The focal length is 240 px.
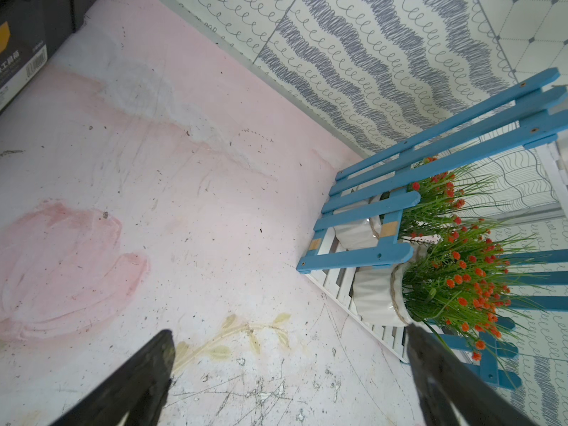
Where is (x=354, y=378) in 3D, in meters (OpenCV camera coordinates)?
(0.109, 0.239, 0.369)

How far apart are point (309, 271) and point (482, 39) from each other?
39.4cm

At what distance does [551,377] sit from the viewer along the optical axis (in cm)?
55.0

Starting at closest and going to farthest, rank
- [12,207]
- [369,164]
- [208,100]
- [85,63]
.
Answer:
[12,207]
[85,63]
[208,100]
[369,164]

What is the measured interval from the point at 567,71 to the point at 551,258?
270mm

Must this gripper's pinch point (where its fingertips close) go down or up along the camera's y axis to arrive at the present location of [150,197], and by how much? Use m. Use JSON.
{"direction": "up", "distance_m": 0.065}

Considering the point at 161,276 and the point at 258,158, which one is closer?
the point at 161,276

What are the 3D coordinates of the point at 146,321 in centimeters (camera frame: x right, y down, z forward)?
(-13.2, 9.8, 23.7)

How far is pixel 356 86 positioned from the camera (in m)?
0.42

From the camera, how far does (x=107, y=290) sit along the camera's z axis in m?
0.23

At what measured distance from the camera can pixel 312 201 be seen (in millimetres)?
406

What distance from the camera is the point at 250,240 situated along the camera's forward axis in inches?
12.63

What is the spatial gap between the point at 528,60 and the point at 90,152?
22.90 inches

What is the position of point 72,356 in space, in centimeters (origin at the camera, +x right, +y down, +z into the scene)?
(-17.3, 11.0, 20.4)

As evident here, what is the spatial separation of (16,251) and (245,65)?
0.37 m

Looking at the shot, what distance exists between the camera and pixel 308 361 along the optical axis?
0.33 m

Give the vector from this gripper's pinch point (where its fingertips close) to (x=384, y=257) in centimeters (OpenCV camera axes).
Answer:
(10.0, -0.5, 14.6)

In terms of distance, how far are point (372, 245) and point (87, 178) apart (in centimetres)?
35.2

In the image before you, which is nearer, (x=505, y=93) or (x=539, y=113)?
(x=539, y=113)

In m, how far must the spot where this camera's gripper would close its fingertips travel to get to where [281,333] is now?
0.24

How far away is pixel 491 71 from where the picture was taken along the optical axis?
1.174 feet

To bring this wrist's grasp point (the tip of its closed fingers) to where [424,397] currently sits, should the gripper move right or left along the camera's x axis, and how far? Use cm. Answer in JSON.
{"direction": "right", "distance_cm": 4.8}

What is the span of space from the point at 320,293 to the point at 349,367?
0.384 feet

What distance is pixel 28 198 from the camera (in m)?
0.21

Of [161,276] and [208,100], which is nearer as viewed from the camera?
[161,276]

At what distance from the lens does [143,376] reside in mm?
77

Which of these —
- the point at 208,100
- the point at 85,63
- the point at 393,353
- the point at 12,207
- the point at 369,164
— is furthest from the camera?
the point at 393,353
